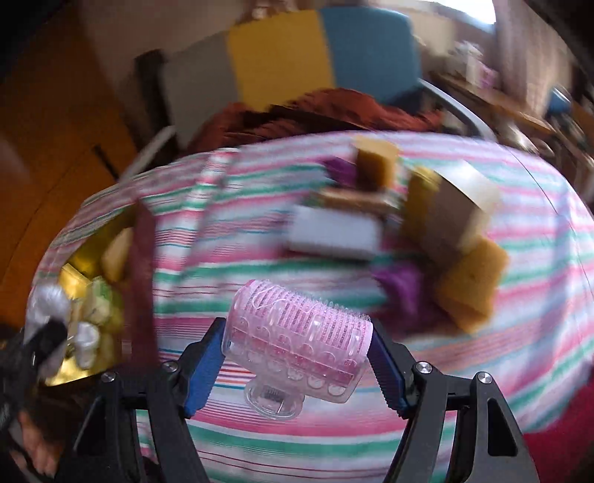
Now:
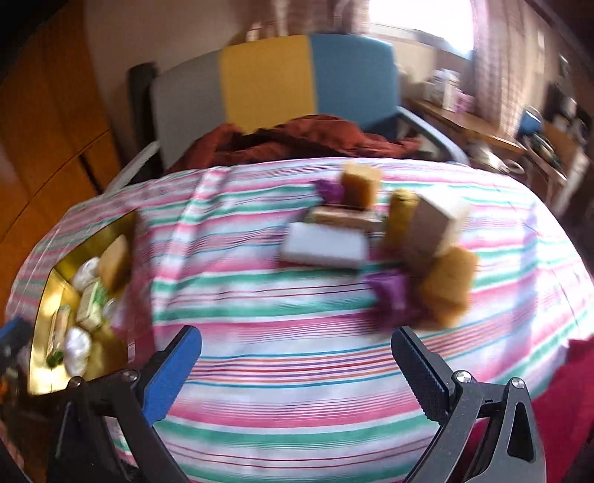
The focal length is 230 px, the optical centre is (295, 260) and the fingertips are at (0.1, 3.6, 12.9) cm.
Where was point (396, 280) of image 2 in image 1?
[410, 275]
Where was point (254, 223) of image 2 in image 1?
[259, 207]
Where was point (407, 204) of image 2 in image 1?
[427, 185]
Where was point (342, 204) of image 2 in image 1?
[354, 185]
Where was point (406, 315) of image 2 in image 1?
[419, 316]
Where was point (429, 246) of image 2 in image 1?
[451, 236]
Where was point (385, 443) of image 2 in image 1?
[376, 461]
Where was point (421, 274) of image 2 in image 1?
[440, 268]
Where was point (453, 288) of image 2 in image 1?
[475, 287]
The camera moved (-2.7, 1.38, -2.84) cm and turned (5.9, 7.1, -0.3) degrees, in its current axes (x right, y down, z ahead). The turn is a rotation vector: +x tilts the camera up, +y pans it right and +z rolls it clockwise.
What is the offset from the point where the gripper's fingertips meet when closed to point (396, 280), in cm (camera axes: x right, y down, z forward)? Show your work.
In image 1: (410, 275)
Lens distortion: too large to triangulate
Depth by eye ~ 21.6 cm
Right of the camera ~ 10.2 cm
Down from the camera ~ 2.0 cm
From the fingertips = (right, down, depth) - fingertips = (10.2, 2.0, 21.6) - (0.1, 3.6, 12.9) = (10.1, -1.6, 8.7) cm
Would closing now pinch that exact spot? no
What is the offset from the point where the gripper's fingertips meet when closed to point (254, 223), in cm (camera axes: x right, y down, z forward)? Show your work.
In image 1: (259, 207)
Lens distortion: small
With the camera's turn undone = (259, 207) rotated by (-5.9, -7.1, 0.3) degrees = (230, 230)
Disparity in x = 230 - 254 = -24 px
Pixels from centre = 230 - 295 = -65 px
Depth = (focal length * move right - pixels from centre * move ahead) / disparity = (230 * (-2.7) - (-65) * (-2.84)) / (-24) = (-621 - 184.6) / (-24) = -805.6 / (-24) = 33.6 cm
Right of the camera ~ -6.2 cm
Down from the camera ~ -5.6 cm
From the fingertips = (right, down, depth) - fingertips = (-6.2, -5.6, 33.6) - (0.1, 3.6, 12.9) = (-6.3, -9.2, 20.7) cm
Would closing now pinch that exact spot? no
